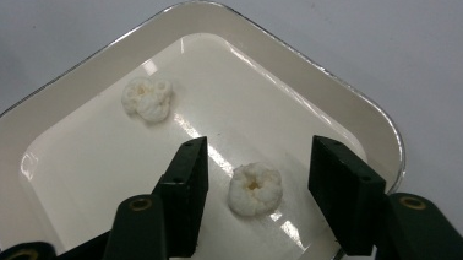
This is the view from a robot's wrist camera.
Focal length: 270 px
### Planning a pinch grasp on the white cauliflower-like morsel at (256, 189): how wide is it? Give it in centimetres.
2.1 cm

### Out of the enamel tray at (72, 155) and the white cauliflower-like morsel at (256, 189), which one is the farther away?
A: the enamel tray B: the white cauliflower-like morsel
A

